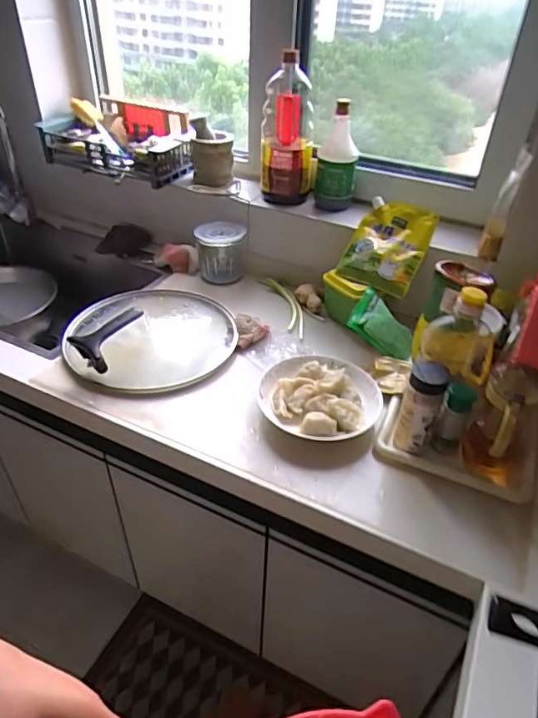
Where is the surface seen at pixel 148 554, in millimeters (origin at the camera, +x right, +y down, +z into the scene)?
(-293, 475, 1230)

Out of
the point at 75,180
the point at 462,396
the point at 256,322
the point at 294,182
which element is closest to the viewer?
the point at 462,396

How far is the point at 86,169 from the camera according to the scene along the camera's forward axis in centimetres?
134.2

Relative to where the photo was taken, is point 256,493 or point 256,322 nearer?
point 256,493

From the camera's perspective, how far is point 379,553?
2.272 feet

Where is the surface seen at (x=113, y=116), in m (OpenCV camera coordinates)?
(-0.425, -0.661, 1.401)

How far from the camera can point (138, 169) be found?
4.188 ft

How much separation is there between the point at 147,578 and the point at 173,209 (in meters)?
0.932

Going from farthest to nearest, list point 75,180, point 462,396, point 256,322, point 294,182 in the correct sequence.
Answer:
point 75,180 > point 294,182 > point 256,322 > point 462,396

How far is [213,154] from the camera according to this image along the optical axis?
121.8cm

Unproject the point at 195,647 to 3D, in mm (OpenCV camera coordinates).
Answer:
(-192, 757, 1325)

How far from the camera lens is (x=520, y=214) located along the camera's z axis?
0.940 m

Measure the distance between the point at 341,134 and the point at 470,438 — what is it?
662 millimetres

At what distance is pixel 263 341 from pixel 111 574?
861 mm

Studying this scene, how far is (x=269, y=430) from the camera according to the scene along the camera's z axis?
2.726 feet

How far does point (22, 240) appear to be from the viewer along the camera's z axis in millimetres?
1512

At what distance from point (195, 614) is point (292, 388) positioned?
719 millimetres

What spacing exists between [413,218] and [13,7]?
120.7cm

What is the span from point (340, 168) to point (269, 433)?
609 millimetres

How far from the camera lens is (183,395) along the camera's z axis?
0.907 metres

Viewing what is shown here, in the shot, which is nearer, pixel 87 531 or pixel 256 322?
pixel 256 322

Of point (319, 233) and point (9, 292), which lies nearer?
point (319, 233)

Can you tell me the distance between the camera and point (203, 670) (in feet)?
4.213
